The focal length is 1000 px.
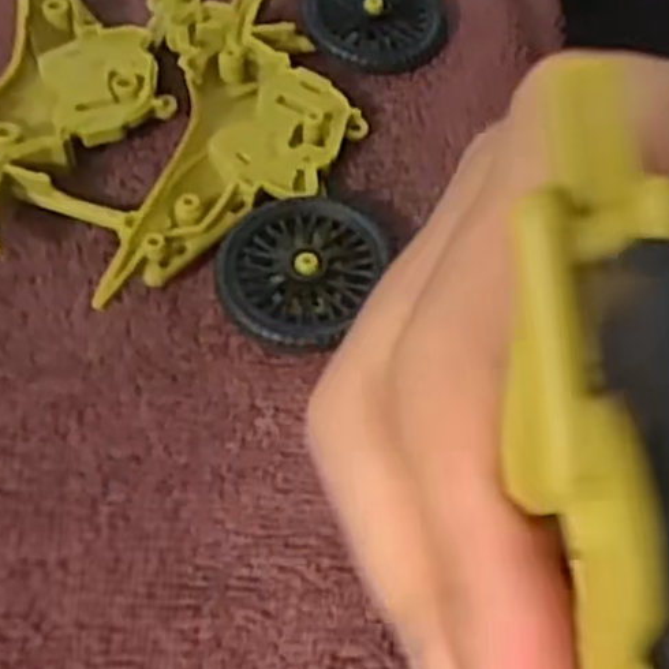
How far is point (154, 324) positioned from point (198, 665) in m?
0.073

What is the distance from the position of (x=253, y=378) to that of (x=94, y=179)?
7.0 centimetres

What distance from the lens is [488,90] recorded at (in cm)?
25.7

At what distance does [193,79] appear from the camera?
9.92 inches

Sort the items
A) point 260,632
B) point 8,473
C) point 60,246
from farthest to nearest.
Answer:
point 60,246 → point 8,473 → point 260,632

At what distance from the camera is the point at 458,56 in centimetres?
26.5

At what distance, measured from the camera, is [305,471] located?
0.206 metres

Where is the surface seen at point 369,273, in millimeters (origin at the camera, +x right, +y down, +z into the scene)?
(8, -14, 223)

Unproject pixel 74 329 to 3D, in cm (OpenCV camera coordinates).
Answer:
(-5.4, -0.2, 23.0)

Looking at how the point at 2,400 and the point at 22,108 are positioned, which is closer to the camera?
the point at 2,400

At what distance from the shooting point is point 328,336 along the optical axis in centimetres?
21.5

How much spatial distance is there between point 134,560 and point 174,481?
16 mm

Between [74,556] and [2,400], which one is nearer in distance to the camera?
[74,556]

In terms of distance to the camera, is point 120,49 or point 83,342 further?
point 120,49

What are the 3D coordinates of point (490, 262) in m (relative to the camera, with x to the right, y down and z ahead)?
(0.017, -0.008, 0.110)

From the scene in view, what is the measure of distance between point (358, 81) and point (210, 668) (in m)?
0.145

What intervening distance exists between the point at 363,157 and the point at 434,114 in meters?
0.023

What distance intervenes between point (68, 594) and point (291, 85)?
0.126 metres

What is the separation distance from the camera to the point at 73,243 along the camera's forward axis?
0.242 meters

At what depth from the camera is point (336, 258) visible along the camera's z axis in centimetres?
22.5

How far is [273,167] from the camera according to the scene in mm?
239

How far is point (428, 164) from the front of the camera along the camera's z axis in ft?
0.808

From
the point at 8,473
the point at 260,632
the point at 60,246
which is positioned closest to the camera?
the point at 260,632
